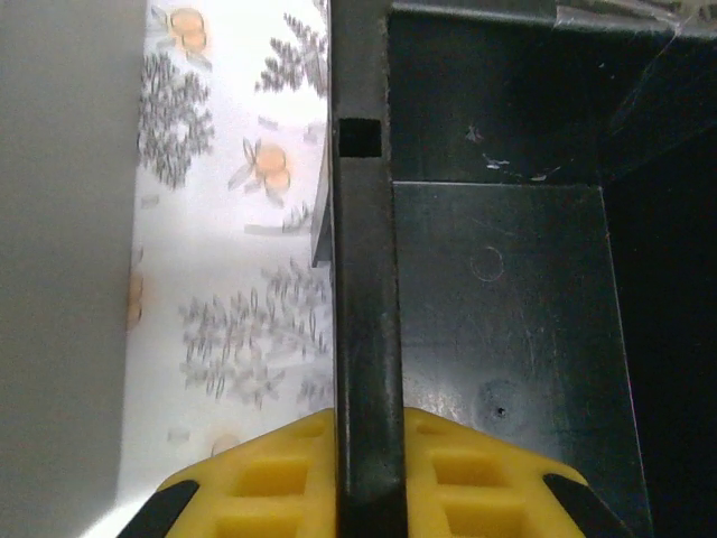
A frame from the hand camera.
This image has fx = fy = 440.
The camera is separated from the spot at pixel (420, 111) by 11.0 centimeters.
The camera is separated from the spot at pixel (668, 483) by 13.6 centimeters.
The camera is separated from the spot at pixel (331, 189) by 7.0 centimeters.
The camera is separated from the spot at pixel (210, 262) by 14.0 centimeters.
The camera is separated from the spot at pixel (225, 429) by 13.1 centimeters.
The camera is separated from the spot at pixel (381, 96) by 7.0 centimeters.
